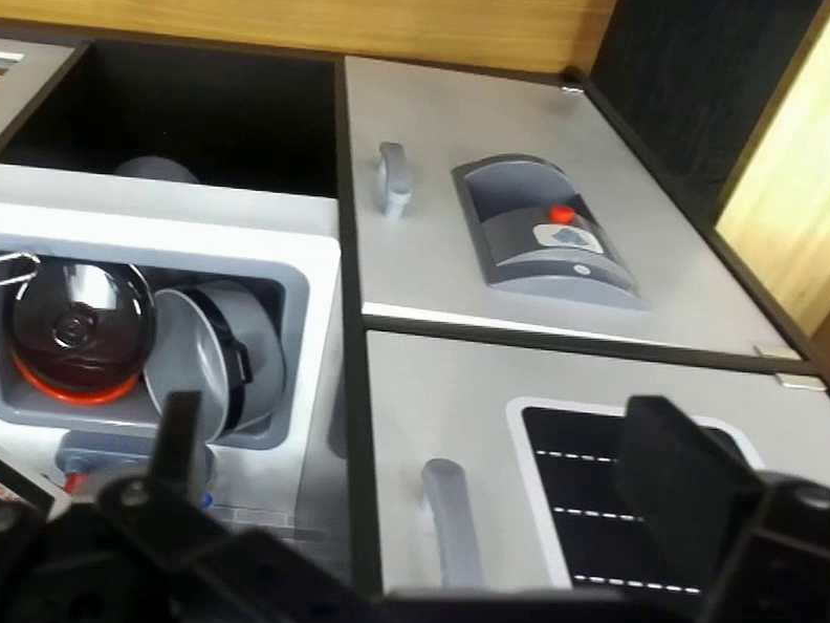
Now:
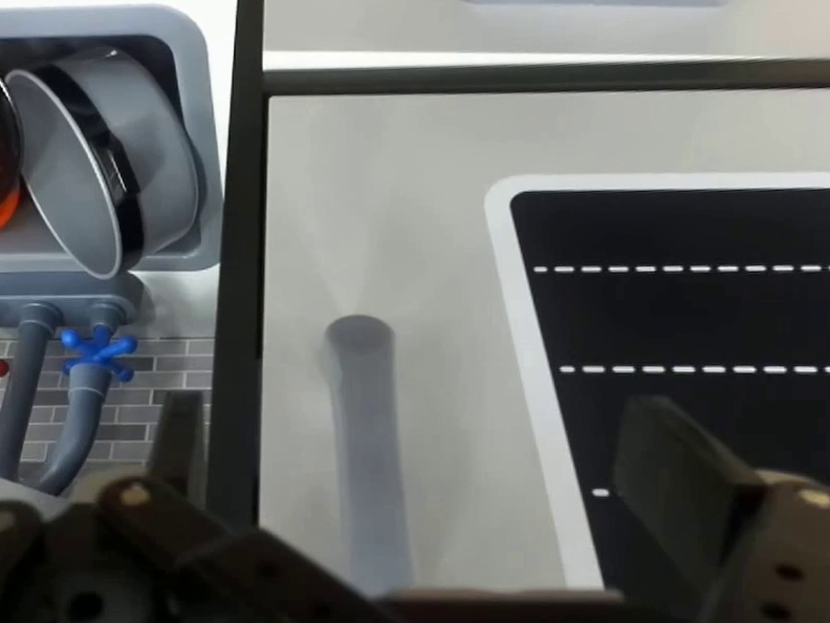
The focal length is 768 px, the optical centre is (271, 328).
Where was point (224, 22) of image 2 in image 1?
[327, 279]
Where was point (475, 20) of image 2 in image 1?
[494, 300]
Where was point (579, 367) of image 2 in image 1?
[566, 509]
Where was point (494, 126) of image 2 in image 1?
[509, 365]
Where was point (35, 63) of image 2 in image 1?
[178, 286]
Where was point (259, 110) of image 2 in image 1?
[360, 338]
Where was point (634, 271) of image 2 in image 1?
[597, 460]
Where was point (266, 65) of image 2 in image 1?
[364, 310]
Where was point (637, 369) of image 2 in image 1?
[600, 514]
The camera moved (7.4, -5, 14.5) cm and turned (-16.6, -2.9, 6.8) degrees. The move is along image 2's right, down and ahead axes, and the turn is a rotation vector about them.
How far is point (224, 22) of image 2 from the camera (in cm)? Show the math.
Match in image 1: (327, 279)
Lens distortion: small
Without the rotation = (327, 279) rotated by (16.6, 2.9, -6.8) degrees = (351, 35)
Disparity in x = 351 - 224 = 127 px
Pixels from centre = 351 - 271 = 80 px
Depth = (focal length * move right - pixels from centre * move ahead) / disparity = (768 * 7.4 - 80 * 14.5) / 127 = (5683.2 - 1160) / 127 = 4523.2 / 127 = 35.6 cm
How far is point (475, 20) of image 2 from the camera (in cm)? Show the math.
Match in image 1: (494, 300)
Lens distortion: small
Without the rotation = (494, 300) rotated by (16.6, 2.9, -6.8) degrees = (533, 35)
Disparity in x = 533 - 475 = 58 px
Pixels from centre = 533 - 271 = 262 px
Depth = (focal length * move right - pixels from centre * move ahead) / disparity = (768 * 7.4 - 262 * 14.5) / 58 = (5683.2 - 3799) / 58 = 1884.2 / 58 = 32.5 cm
